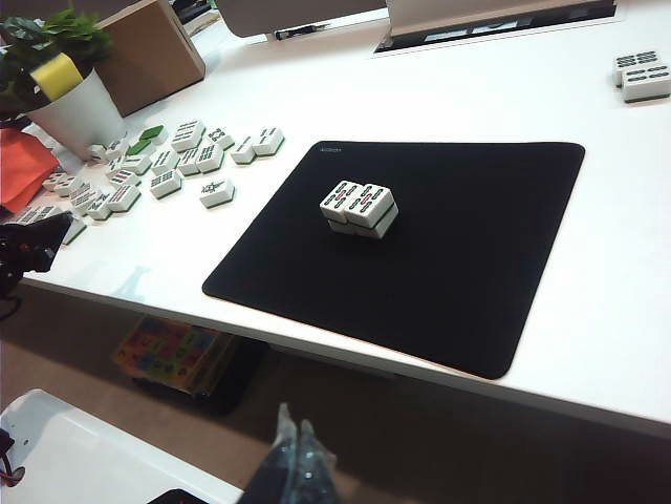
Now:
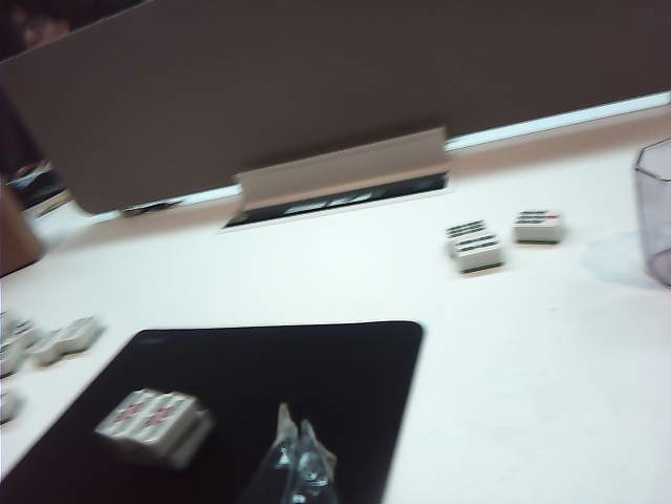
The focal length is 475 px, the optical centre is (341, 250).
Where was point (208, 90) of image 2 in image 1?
out of view
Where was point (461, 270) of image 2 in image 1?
[626, 99]
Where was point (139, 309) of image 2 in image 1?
[312, 124]
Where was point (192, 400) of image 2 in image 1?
[388, 190]
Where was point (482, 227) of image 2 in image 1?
[652, 58]
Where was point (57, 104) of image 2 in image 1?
out of view
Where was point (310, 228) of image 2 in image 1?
[466, 54]
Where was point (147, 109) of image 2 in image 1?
out of view
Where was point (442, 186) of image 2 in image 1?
[612, 14]
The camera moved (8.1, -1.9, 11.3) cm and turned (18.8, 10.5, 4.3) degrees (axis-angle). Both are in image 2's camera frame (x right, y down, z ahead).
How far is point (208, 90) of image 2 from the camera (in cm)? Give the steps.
Match in image 1: out of view, so can't triangulate
Depth ~ 80.3 cm
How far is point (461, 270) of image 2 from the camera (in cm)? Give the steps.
Match in image 1: (626, 99)
Lens distortion: small
With the camera's turn undone = (626, 99) rotated by (-18.8, -10.5, -4.3) degrees = (502, 250)
Disparity in x = 502 - 461 = 41 px
Pixels from centre = 502 - 341 = 161 px
Depth = (focal length * move right - pixels from centre * move ahead) / disparity = (475 * 8.1 - 161 * 11.3) / 41 = (3847.5 - 1819.3) / 41 = 2028.2 / 41 = 49.5 cm
